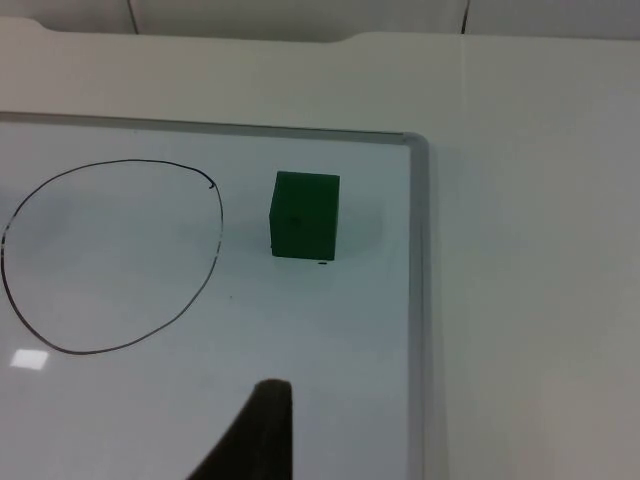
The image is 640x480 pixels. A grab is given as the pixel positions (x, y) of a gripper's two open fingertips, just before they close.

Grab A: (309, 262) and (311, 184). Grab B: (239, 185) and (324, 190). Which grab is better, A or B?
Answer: A

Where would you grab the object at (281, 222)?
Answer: [[262, 218], [351, 223]]

